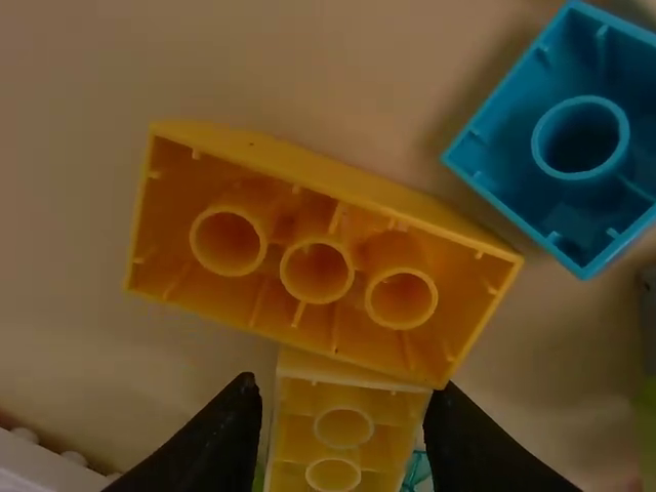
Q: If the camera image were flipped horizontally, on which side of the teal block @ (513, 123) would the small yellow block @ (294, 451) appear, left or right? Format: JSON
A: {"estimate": "right"}
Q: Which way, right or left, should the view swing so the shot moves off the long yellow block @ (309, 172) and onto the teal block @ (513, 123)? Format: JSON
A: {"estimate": "right"}
